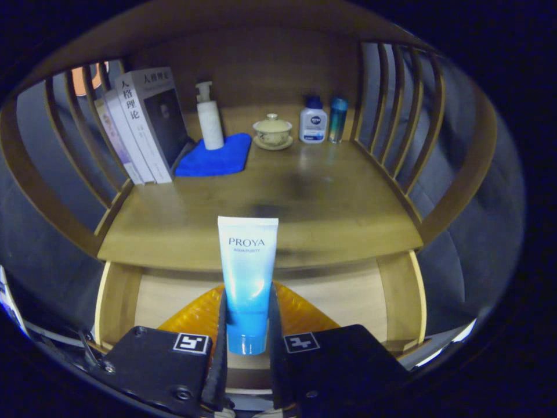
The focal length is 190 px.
(1) Estimate depth: the white pump bottle at (209, 119).
Solution: 329 millimeters.
(2) Depth reading at the blue can at (337, 119)?
Solution: 388 millimeters.
(3) which is deeper the saucer at (274, 146) or the wooden countertop at (327, 209)
Solution: The saucer.
